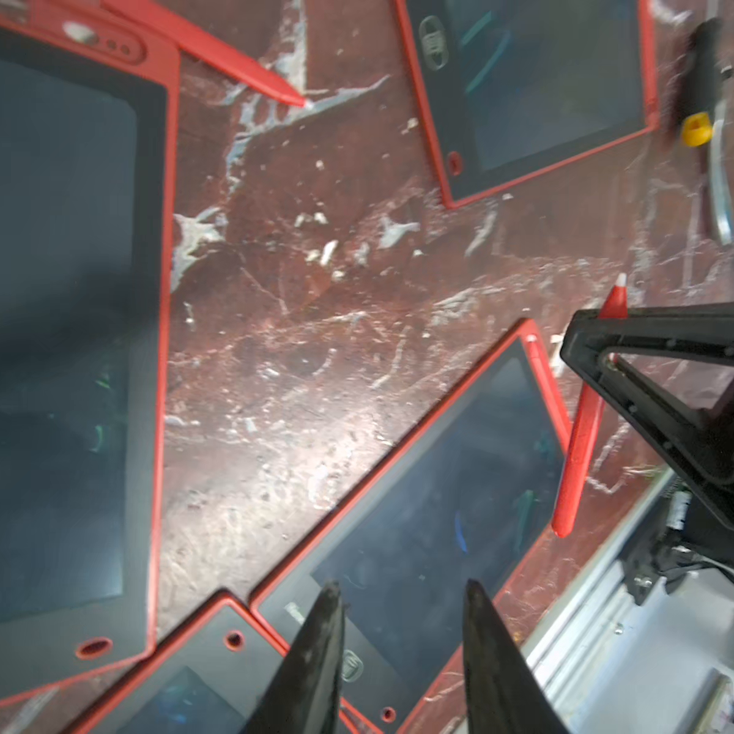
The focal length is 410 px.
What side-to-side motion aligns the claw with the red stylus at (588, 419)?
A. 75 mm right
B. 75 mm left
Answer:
A
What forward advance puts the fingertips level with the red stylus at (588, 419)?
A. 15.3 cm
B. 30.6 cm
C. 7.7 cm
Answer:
C
